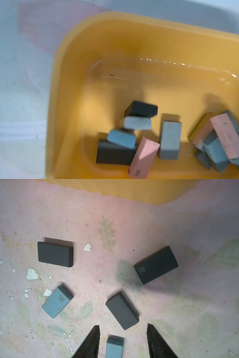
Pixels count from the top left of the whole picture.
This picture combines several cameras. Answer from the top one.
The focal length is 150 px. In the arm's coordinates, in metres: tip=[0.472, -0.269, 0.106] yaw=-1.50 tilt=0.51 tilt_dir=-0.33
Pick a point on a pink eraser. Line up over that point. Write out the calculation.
Pink eraser: at (143, 159)
Spot straight below the gripper: (125, 143)
Gap right in the image ≈ 0.020 m
Gap up in the image ≈ -0.016 m
Image right, in the arm's axes = (cos(yaw), sin(yaw)) = (cos(-1.50), sin(-1.50)) = (0.071, -0.997)
Image up, in the arm's axes = (-sin(yaw), cos(yaw)) = (0.997, 0.071)
Move = gap right * image right + gap up * image up = 0.020 * (0.071, -0.997) + (-0.016) * (0.997, 0.071) = (-0.015, -0.021) m
New position = tip + move = (0.472, -0.269) + (-0.015, -0.021) = (0.457, -0.290) m
Distance to move = sqrt((-0.015)^2 + (-0.021)^2) = 0.026 m
Already lined up (within 0.02 m)? 0.026 >= 0.02, so no
